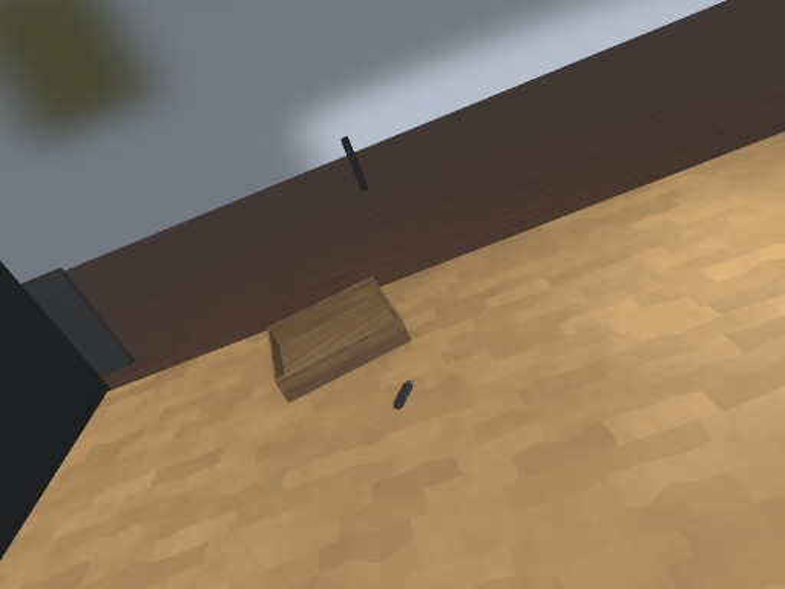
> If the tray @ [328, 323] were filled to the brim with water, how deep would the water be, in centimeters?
3.9 cm
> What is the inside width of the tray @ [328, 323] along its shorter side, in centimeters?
15.7 cm
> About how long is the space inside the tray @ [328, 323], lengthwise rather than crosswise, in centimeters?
18.7 cm
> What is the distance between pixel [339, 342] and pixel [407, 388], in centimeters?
18.6 cm
